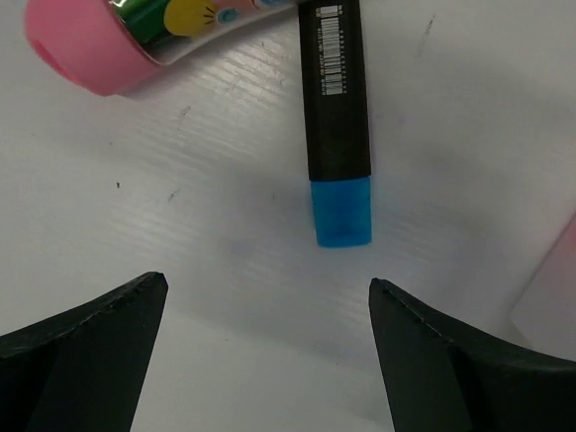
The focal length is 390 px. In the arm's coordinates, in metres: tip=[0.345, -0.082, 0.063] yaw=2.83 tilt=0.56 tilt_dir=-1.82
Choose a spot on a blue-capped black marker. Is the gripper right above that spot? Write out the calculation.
Blue-capped black marker: at (332, 42)
Spot straight below the gripper: (273, 240)
Gap right in the picture ≈ 0.025 m
Gap up in the picture ≈ 0.090 m
Picture right, in the arm's axes = (cos(yaw), sin(yaw)) = (cos(2.83), sin(2.83)) = (-0.952, 0.307)
Picture up, in the arm's axes = (-sin(yaw), cos(yaw)) = (-0.307, -0.952)
Move = gap right × picture right + gap up × picture up = 0.025 × (-0.952, 0.307) + 0.090 × (-0.307, -0.952) = (-0.051, -0.078) m
Goal = tip + move = (0.345, -0.082) + (-0.051, -0.078) = (0.294, -0.160) m
Length of the move = √((-0.051)² + (-0.078)²) = 0.093 m
Lined up (within 0.02 m)? 0.093 ≥ 0.02, so no
